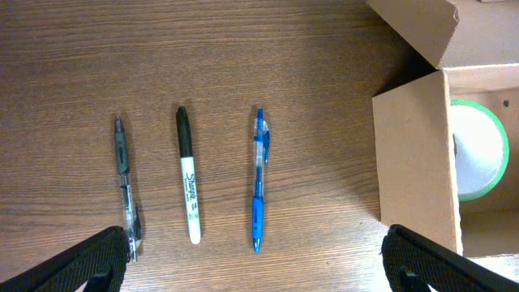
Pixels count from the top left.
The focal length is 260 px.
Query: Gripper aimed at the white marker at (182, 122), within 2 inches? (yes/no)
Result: no
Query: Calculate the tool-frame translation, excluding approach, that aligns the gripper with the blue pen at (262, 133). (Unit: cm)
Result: You'd move 0.3 centimetres right and 3.2 centimetres down.
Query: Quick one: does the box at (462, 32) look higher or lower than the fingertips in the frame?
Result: The box at (462, 32) is higher in the frame.
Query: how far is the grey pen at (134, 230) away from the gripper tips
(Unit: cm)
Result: Around 21.1 centimetres, I'd say.
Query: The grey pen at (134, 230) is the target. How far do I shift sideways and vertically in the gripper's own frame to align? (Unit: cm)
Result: It's 12.4 centimetres left and 11.6 centimetres down in the gripper's frame.
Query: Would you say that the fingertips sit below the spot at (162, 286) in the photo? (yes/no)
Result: No.
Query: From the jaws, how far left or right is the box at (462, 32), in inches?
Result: Should be 5.6 inches right.
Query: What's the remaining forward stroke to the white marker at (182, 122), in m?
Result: About 0.173 metres, forward only.
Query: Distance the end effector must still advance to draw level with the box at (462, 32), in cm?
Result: 12.8 centimetres or so.
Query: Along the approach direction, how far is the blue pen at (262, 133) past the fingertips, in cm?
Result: Roughly 17.3 centimetres.
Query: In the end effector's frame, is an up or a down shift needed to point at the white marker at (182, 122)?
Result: It's down in the gripper's frame.
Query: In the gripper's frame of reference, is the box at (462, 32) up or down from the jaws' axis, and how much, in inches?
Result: In gripper coordinates, the vertical correction needed to align with the box at (462, 32) is 2.5 inches up.
